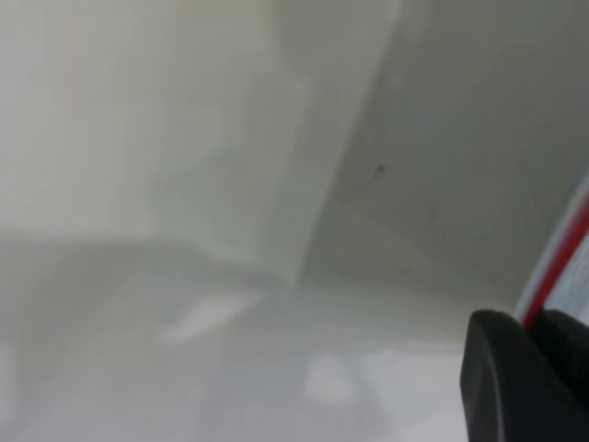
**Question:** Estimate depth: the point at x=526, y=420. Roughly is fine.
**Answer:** 86mm

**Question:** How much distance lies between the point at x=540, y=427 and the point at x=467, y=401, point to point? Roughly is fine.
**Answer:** 41mm

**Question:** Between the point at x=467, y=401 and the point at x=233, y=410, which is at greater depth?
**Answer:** the point at x=233, y=410

